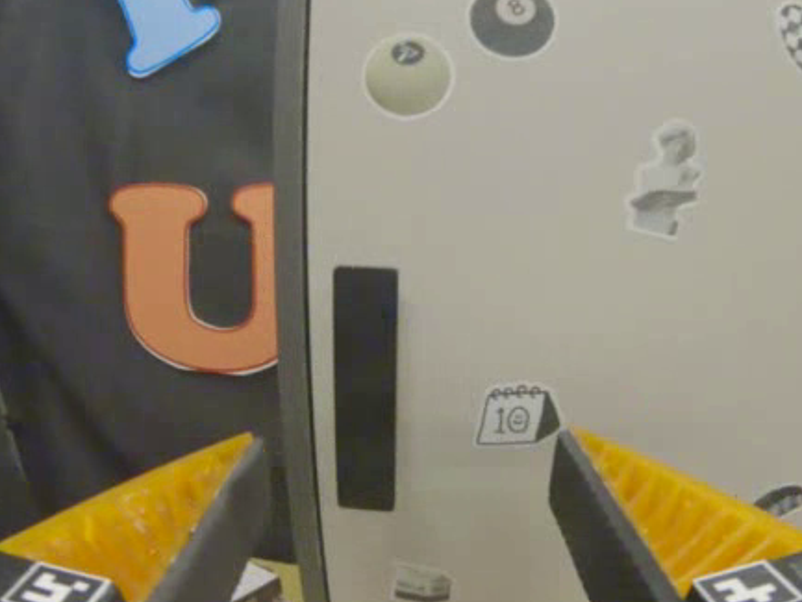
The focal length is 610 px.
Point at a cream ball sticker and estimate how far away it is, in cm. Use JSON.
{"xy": [408, 75], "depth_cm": 29.4}
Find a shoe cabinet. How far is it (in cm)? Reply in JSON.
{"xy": [614, 258], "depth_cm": 28.4}
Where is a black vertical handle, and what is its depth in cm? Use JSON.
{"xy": [365, 384], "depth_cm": 30.7}
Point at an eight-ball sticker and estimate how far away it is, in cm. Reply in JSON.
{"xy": [513, 21], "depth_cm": 28.4}
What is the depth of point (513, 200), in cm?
29.0
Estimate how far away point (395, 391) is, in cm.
30.5
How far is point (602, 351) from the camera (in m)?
0.287
